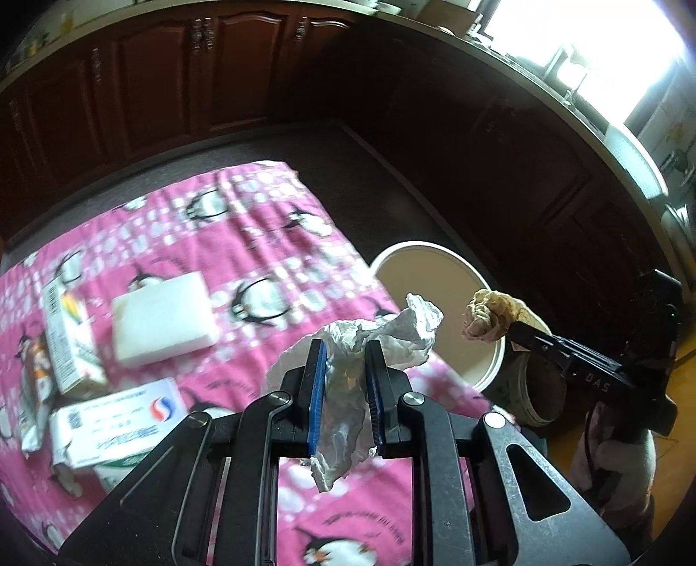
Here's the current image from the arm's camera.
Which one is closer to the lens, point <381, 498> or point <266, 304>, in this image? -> Point <381, 498>
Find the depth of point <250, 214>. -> About 27.6 centimeters
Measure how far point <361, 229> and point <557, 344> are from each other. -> About 94.4 centimeters
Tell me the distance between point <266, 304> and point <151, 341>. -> About 10.7 centimeters
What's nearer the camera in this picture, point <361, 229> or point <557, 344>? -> Point <557, 344>
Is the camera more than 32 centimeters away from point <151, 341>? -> No
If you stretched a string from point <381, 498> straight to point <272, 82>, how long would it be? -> About 138.8 centimeters
